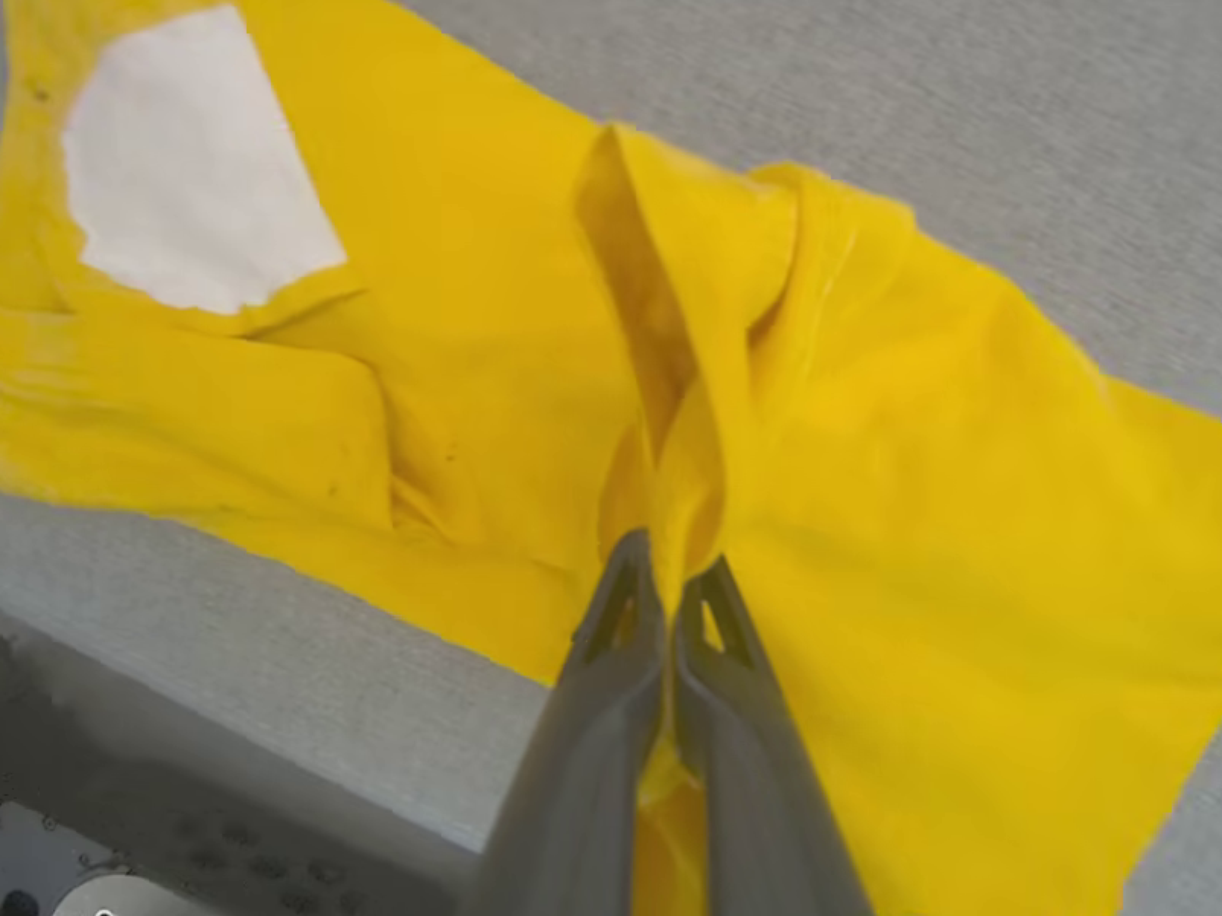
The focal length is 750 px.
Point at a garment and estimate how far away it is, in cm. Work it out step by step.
Location: (435, 337)
Opposite edges: (6, 113), (1194, 757)
Apparent size = √((1194 − 6)² + (757 − 113)²) = 1351 px
Real size ≈ 32.6 cm
Distance from the camera = focal length × real size / apparent size = 750 × 32.6 / 1351 = 18.1 cm
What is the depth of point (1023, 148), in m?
0.178
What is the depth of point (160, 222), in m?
0.167
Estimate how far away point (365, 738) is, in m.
0.210
